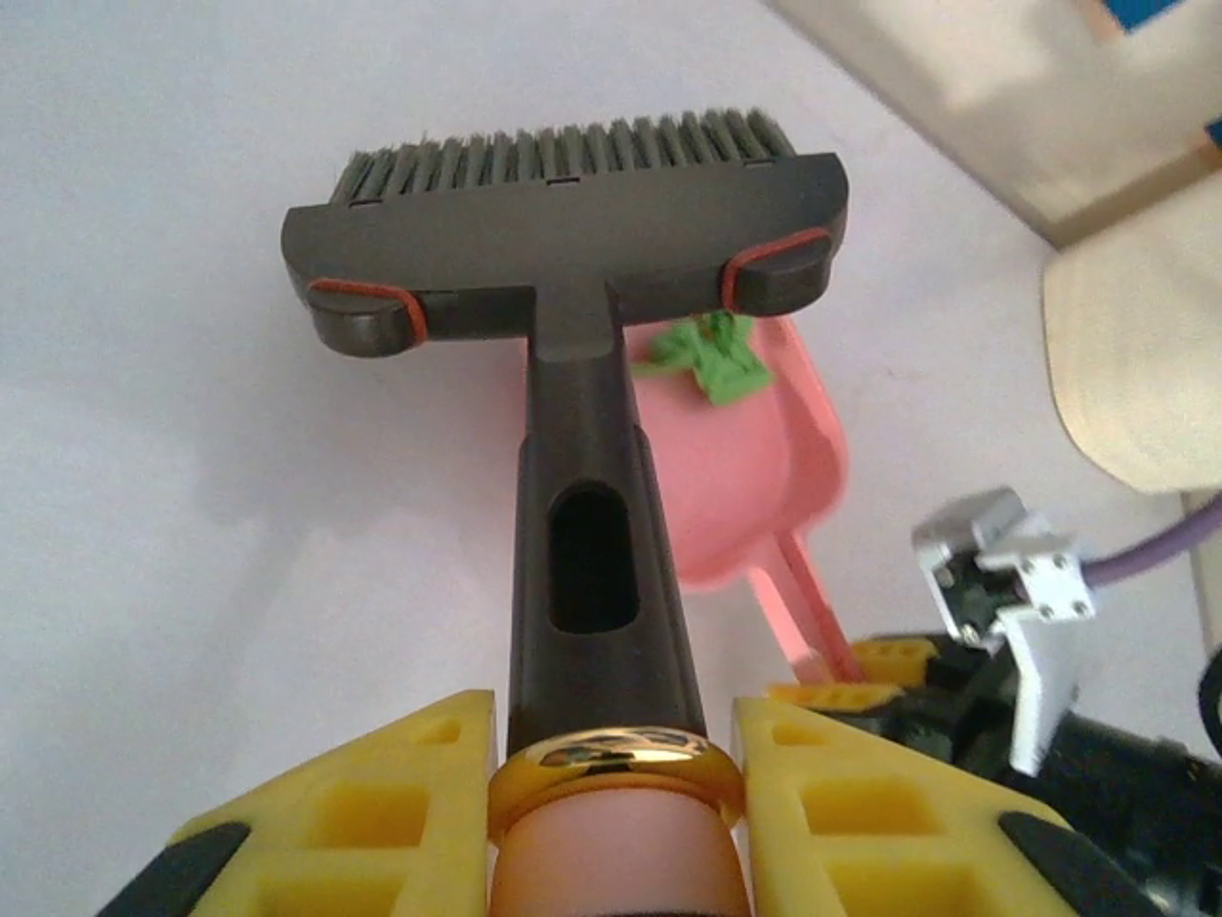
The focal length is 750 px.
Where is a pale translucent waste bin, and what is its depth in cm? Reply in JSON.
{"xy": [1138, 354], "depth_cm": 55.8}
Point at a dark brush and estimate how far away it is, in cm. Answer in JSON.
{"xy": [566, 226], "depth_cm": 17.6}
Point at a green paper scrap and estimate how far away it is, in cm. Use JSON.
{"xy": [715, 356], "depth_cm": 31.3}
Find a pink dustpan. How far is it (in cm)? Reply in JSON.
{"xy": [755, 467], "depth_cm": 33.3}
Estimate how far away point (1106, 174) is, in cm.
64.2
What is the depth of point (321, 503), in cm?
26.4
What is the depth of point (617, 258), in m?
0.17
